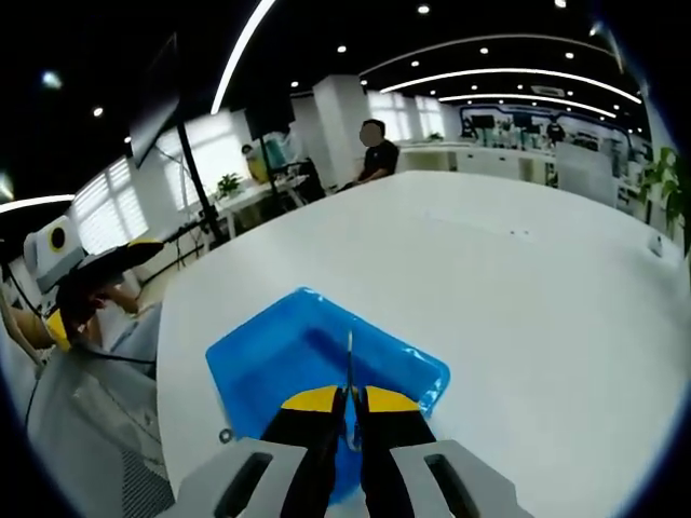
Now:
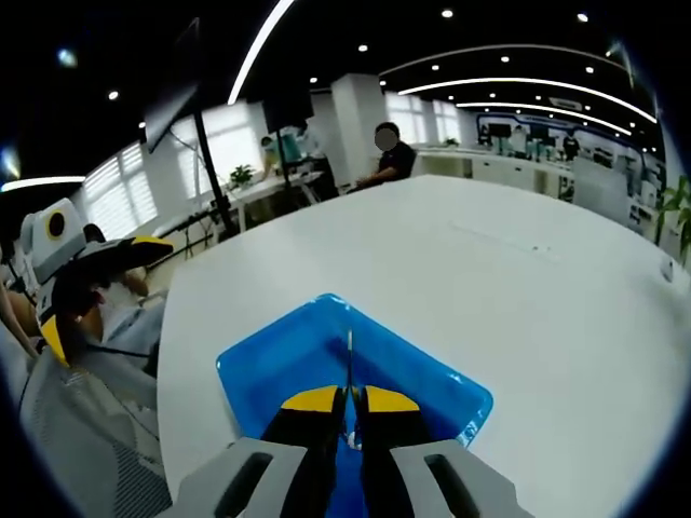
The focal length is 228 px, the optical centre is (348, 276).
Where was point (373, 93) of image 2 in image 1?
[355, 93]
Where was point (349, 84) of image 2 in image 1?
[331, 86]
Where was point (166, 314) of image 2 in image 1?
[163, 318]
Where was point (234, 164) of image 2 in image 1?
[221, 173]
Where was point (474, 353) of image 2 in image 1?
[446, 335]
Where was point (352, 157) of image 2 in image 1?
[337, 158]
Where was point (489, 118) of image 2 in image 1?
[472, 110]
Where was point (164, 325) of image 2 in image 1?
[161, 328]
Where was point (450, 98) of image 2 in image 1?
[432, 93]
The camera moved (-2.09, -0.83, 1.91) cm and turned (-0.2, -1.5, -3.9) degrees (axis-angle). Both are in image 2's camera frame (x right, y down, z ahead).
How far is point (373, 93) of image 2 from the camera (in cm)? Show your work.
In image 1: (355, 93)
Lens distortion: too large to triangulate
Depth ≈ 304.2 cm
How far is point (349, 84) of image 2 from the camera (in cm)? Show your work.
In image 1: (331, 86)
Lens distortion: too large to triangulate
Depth ≈ 284.1 cm
